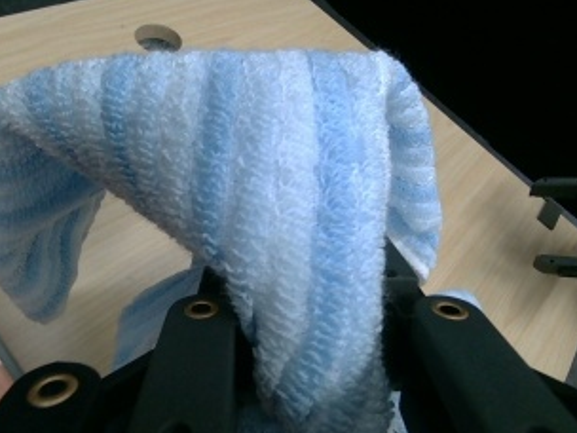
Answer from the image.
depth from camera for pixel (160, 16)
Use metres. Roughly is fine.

Approx. 0.46 metres

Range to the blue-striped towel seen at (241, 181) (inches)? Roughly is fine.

Approx. 3 inches

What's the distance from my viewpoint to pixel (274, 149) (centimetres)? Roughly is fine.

Approx. 7 centimetres

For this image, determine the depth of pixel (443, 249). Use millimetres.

Approx. 419 millimetres

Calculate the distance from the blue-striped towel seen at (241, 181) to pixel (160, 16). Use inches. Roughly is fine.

Approx. 19 inches

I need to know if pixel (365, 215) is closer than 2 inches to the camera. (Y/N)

N

